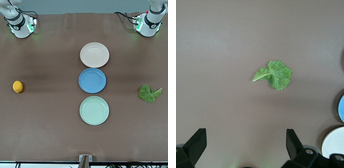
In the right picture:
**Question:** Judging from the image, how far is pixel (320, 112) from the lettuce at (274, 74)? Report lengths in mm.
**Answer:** About 295 mm, straight-line.

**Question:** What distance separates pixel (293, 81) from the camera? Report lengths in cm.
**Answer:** Maybe 61.9 cm.

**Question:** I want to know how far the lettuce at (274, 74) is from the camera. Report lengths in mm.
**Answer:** It's roughly 594 mm from the lens.

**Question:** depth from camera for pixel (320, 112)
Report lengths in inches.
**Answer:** Its depth is about 25.6 in.

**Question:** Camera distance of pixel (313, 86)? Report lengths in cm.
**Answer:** That's 62.7 cm.

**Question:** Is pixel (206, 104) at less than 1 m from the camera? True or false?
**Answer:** true

